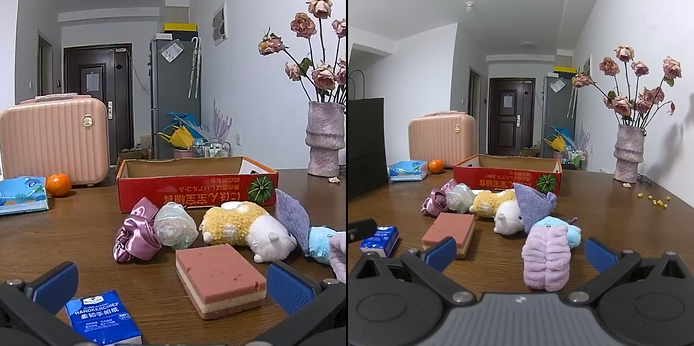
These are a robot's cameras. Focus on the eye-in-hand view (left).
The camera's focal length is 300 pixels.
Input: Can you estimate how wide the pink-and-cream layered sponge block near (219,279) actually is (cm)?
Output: ~8 cm.
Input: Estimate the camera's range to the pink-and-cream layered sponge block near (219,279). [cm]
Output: ~29 cm.
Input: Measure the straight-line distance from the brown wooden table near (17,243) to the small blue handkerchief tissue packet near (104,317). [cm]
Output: ~28 cm.
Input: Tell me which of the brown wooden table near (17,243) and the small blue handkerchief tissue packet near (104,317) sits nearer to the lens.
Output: The small blue handkerchief tissue packet.
